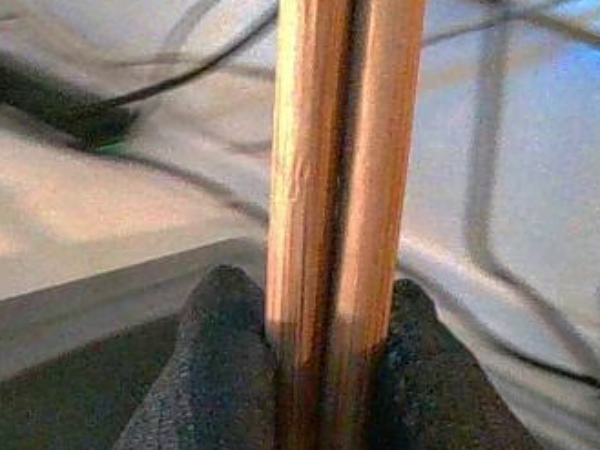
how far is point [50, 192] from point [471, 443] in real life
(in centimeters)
41.1 centimeters
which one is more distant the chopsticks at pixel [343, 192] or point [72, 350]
Point [72, 350]
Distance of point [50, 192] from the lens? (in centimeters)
43.8 centimeters
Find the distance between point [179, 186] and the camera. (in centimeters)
54.7 centimeters
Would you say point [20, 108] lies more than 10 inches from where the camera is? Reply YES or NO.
YES
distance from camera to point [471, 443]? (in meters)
0.065 meters
